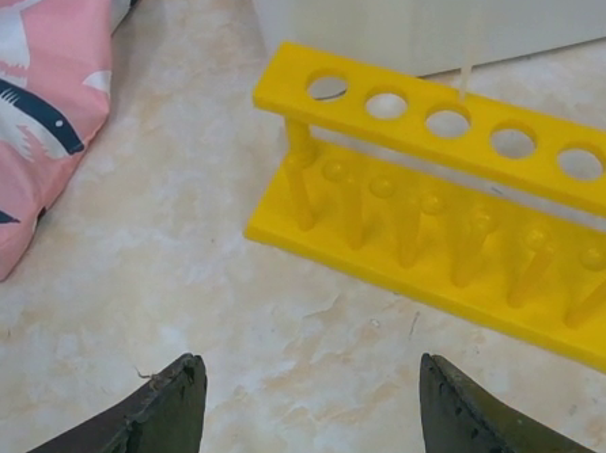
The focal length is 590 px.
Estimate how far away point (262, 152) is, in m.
0.39
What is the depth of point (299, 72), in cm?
30.0
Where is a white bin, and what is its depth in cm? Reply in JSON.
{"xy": [387, 16], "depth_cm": 34.2}
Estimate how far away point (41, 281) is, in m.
0.37
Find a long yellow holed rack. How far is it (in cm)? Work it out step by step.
Location: (540, 277)
Edge pixels: (450, 311), (510, 105)
Span in pixels = √((510 − 450)² + (311 − 105)²) = 215 px
Actual span ≈ 11.4 cm
Distance = focal length × actual span / span in pixels = 590 × 11.4 / 215 = 31.3 cm
